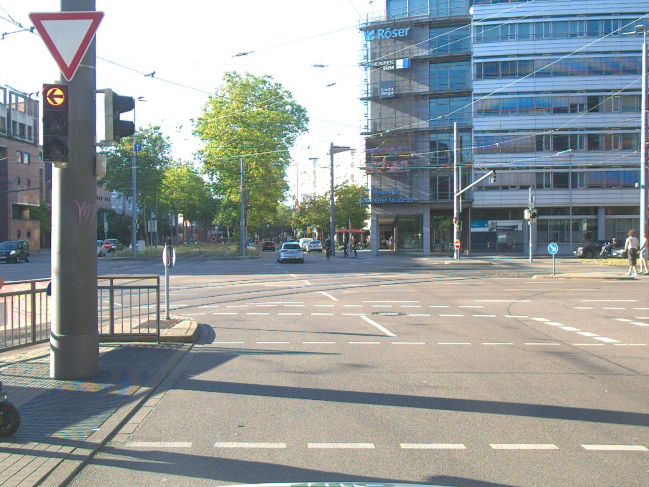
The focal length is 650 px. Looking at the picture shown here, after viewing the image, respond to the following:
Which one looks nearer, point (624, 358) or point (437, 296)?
point (624, 358)

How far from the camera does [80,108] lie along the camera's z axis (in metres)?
7.22

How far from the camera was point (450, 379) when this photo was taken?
751 cm

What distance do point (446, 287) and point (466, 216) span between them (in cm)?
4596

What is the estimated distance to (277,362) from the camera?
27.7 ft

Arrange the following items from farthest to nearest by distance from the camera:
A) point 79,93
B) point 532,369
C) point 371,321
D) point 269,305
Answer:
point 269,305, point 371,321, point 532,369, point 79,93

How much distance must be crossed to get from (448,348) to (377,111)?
187 ft

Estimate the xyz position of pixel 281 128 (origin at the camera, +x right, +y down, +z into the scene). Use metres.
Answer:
(-4.37, -11.12, 66.58)

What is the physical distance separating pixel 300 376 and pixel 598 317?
874 cm

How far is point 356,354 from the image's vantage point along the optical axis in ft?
29.6

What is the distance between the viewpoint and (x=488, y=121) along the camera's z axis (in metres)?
60.6

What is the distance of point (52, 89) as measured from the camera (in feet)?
22.6

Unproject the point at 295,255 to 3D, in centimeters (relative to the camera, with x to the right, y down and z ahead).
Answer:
(-199, 81, 4568)

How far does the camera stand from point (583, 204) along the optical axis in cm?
5988

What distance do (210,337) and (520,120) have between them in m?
54.8

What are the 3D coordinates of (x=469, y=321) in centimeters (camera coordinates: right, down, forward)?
(287, 146, 1300)

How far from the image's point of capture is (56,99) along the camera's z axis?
22.2 feet

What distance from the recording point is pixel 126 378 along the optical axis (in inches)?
289

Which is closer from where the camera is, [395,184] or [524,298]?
[524,298]

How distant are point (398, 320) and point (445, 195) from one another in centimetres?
4984

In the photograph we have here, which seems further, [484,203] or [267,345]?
[484,203]

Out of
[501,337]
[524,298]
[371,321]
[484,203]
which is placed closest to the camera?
[501,337]

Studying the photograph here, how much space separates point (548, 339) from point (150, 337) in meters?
6.37
